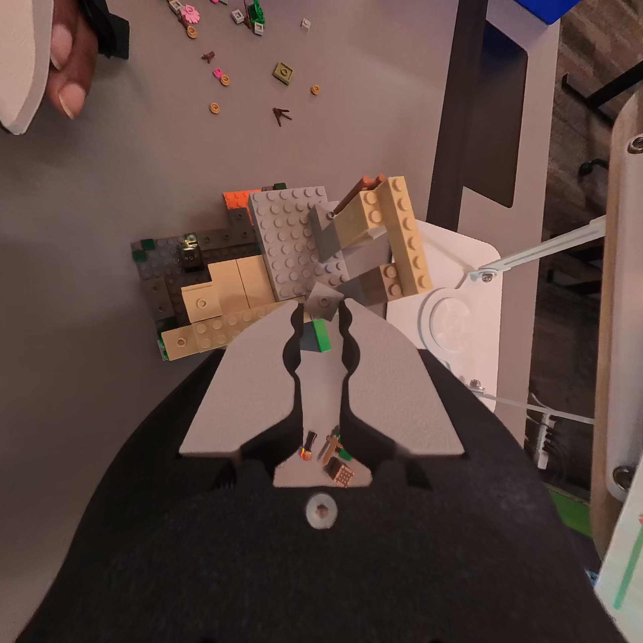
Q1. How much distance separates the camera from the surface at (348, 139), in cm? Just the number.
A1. 29

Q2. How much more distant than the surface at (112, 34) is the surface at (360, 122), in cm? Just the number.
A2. 15

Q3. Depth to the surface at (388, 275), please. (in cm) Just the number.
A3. 11

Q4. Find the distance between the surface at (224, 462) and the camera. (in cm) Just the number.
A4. 6

